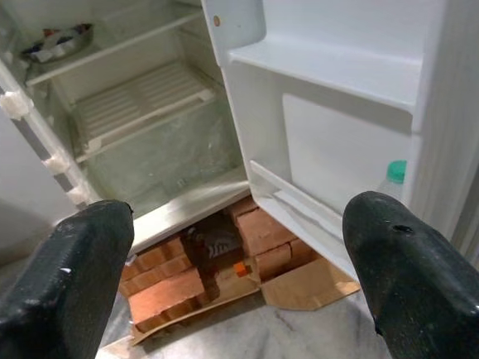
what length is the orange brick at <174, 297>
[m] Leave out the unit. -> 0.207
